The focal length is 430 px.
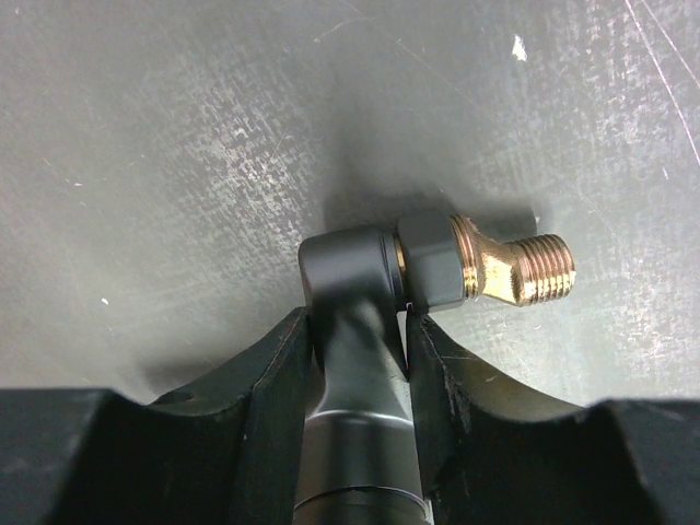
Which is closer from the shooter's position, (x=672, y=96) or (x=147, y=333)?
(x=672, y=96)

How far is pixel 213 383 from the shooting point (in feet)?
0.28

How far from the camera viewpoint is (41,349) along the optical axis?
189mm

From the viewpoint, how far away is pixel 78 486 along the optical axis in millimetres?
36

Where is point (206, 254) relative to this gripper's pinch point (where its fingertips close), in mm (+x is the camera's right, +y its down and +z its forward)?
(-54, -22, 1)

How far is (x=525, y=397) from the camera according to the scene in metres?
0.07

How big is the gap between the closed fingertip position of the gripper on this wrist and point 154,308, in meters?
0.08

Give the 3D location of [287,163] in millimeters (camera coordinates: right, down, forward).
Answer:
(-21, -30, 128)

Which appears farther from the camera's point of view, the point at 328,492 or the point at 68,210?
the point at 68,210

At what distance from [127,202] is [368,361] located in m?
0.09

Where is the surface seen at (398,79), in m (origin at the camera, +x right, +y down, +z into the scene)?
(0.011, -0.048, 0.112)

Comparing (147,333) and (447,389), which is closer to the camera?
(447,389)

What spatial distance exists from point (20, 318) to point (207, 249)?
9.7cm

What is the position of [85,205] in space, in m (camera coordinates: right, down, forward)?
(-0.090, -0.019, 0.141)

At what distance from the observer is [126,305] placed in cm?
16.9

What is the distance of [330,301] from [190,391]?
0.05 m

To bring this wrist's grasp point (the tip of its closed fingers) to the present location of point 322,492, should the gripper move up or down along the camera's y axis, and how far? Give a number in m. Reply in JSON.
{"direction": "down", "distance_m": 0.047}

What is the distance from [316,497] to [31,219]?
133mm

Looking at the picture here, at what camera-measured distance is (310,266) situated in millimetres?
122

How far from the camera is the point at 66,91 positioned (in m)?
0.12

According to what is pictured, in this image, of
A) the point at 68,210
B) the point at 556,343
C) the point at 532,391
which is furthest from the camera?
the point at 556,343

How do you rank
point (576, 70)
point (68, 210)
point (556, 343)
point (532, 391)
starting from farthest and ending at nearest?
1. point (556, 343)
2. point (68, 210)
3. point (576, 70)
4. point (532, 391)

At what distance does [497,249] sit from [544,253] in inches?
0.55

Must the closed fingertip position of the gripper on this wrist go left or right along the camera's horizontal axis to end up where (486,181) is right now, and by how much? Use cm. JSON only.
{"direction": "right", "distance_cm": 3.8}

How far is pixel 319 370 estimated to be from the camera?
0.446 feet

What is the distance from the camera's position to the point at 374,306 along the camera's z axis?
12.3 centimetres

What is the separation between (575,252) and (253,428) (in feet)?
0.38
